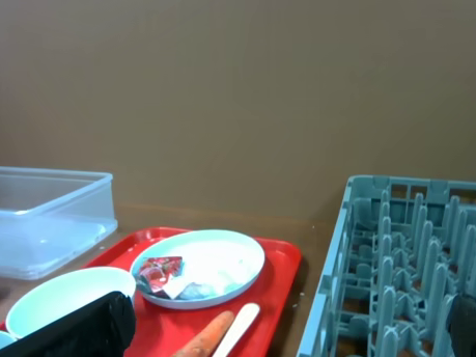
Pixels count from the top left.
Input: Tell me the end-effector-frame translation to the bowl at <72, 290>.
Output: The TCP reaches the bowl at <72, 290> after a tool-frame translation of 26 cm left, 20 cm down and 23 cm forward.
